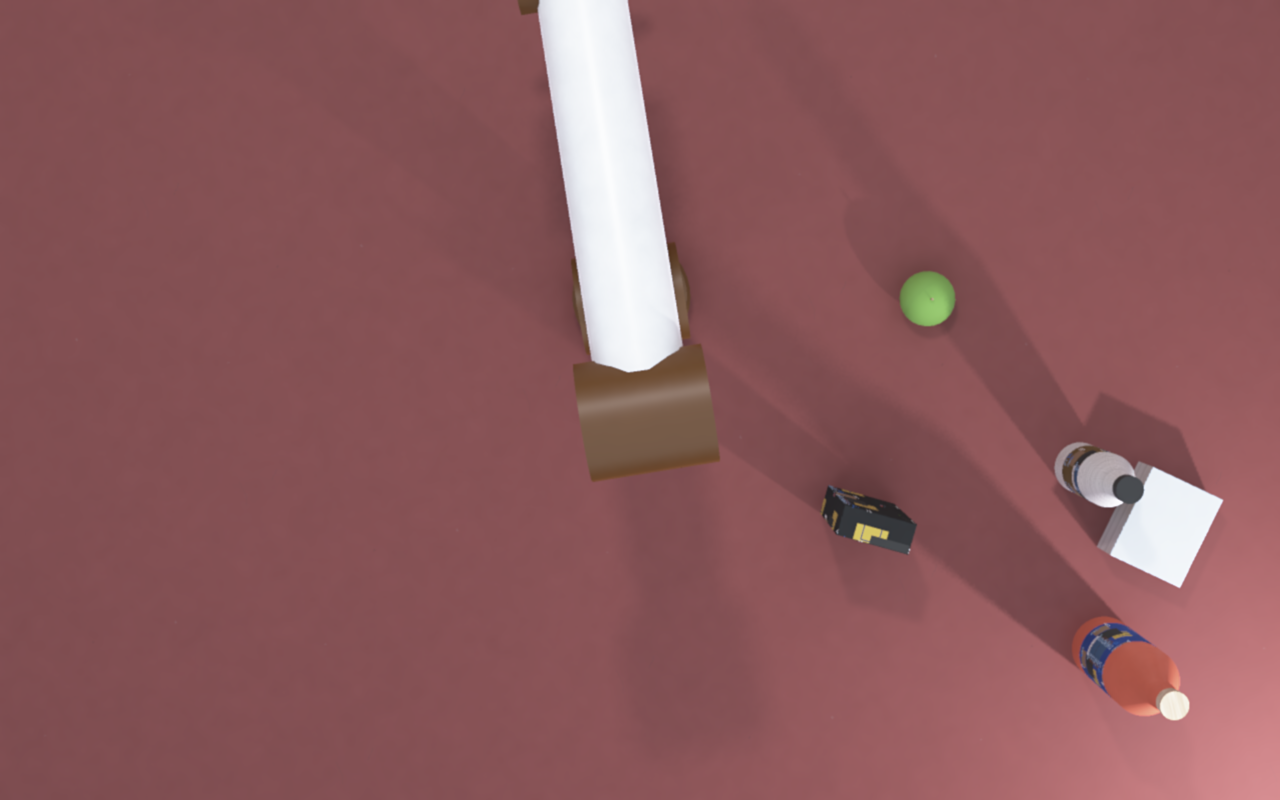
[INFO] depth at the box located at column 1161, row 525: 2.2 m
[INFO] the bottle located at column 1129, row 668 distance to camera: 2.1 m
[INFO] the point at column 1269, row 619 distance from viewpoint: 2.3 m
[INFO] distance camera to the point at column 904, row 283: 2.2 m
